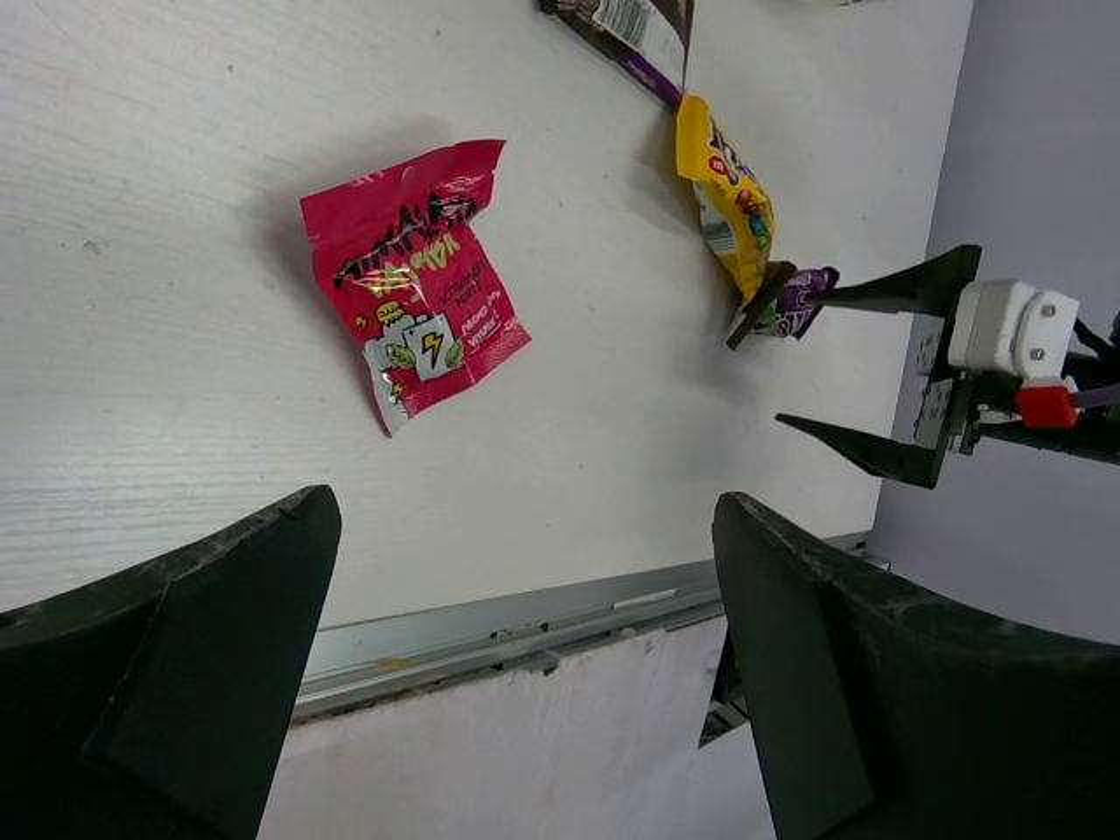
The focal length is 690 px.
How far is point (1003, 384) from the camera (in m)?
0.330
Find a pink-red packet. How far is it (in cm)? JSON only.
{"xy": [415, 282], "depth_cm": 26.3}
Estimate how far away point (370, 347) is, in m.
0.269
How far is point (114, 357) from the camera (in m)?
0.211
